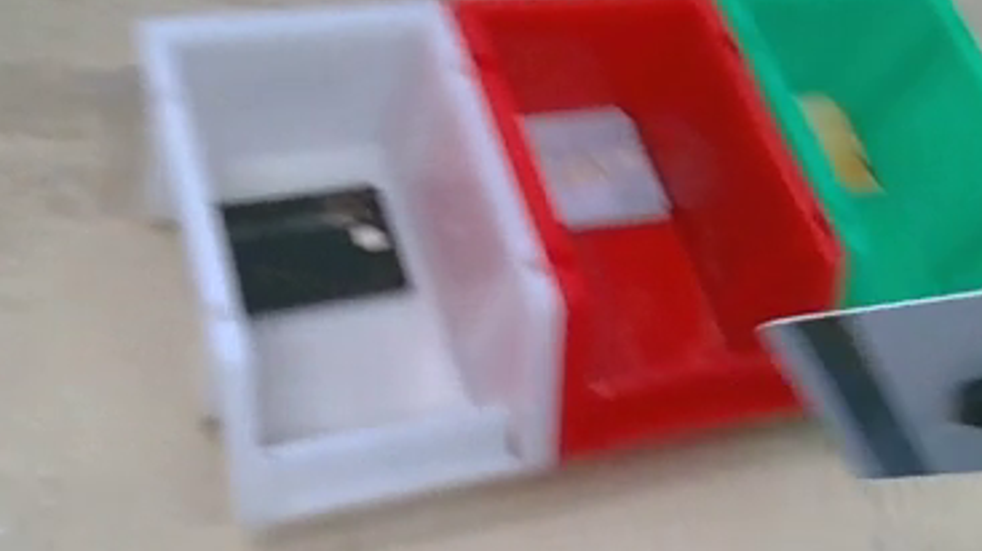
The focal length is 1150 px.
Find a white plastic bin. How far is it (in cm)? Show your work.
Pixel: (386, 391)
Endpoints: (288, 11), (421, 490)
Size in pixels = sqrt((421 - 288)**2 + (490 - 11)**2) = 497 px
True size ~ 18.6 cm
Depth = focal length * true size / size in pixels = 1150 * 18.6 / 497 = 43.0 cm
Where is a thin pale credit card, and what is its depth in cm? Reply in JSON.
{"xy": [881, 359], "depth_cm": 25.9}
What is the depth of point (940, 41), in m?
0.512
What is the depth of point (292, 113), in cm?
47.1
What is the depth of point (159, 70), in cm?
40.5
